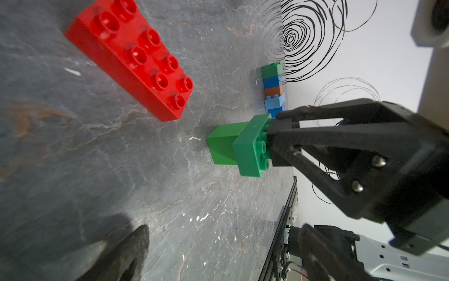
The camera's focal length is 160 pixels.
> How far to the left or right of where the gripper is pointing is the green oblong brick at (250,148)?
Probably 0.9 in right.
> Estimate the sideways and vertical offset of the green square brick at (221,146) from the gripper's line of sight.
0.1 in left and 0.5 in up, then it's aligned.
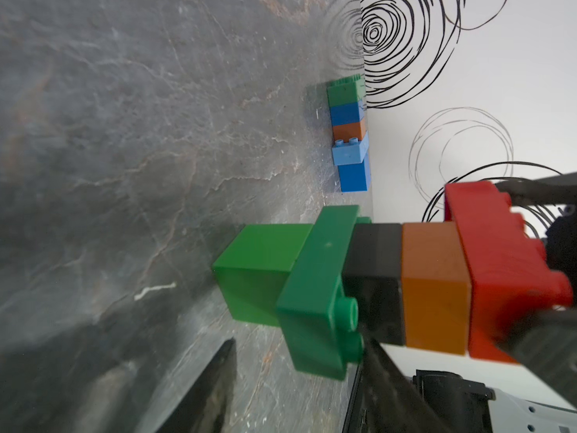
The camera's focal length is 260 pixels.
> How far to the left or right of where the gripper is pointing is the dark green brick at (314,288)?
Probably 0.2 in right.
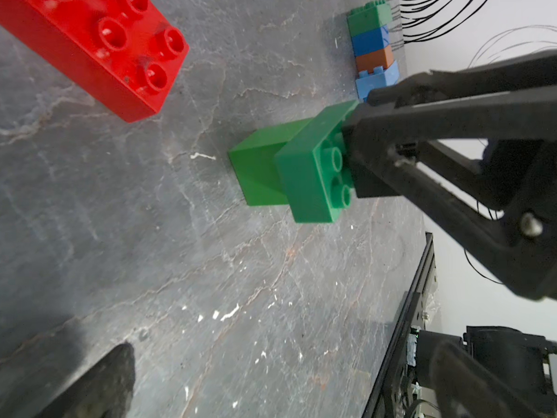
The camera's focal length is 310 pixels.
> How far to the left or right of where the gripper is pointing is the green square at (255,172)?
Probably 0.5 in left.
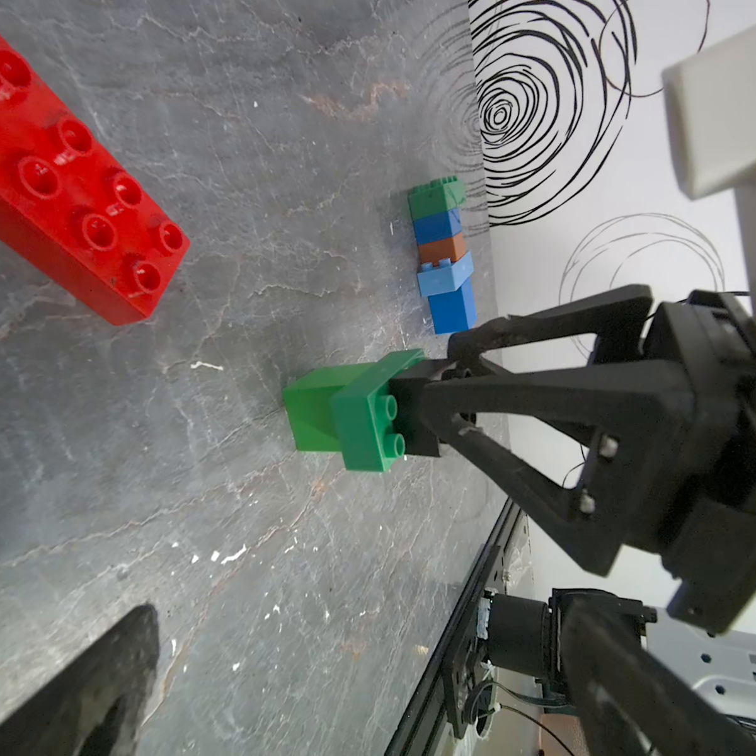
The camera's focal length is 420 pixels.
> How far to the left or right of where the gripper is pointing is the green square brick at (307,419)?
Probably 0.9 in left.
